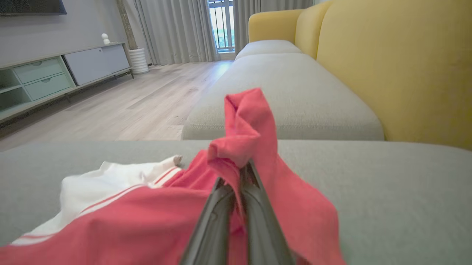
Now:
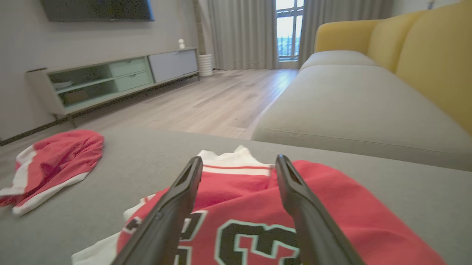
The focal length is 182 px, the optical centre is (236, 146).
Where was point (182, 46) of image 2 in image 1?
[106, 41]
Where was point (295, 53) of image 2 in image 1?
[233, 44]
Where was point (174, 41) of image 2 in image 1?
[96, 35]
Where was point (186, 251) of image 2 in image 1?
out of view
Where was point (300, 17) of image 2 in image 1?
[231, 7]
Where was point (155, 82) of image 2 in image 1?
[77, 85]
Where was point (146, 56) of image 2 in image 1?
[61, 55]
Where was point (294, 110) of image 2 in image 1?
[219, 102]
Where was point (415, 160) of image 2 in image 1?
[326, 137]
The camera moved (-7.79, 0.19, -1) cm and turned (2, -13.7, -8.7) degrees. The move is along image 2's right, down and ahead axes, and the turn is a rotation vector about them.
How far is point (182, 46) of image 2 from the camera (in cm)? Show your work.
Same point in image 1: (106, 41)
Lens distortion: small
Corrected for the turn = (106, 41) rotated by (-2, 13.7, 8.7) degrees = (178, 48)
Shift in x = 178 - 182 = -4 px, too small to triangulate
Estimated depth ≈ 277.5 cm
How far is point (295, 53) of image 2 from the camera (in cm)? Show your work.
Same point in image 1: (233, 44)
Lens distortion: small
Corrected for the turn = (233, 44) rotated by (-2, 13.7, 8.7) degrees = (292, 53)
Shift in x = 292 - 295 = -3 px, too small to triangulate
Estimated depth ≈ 329.4 cm
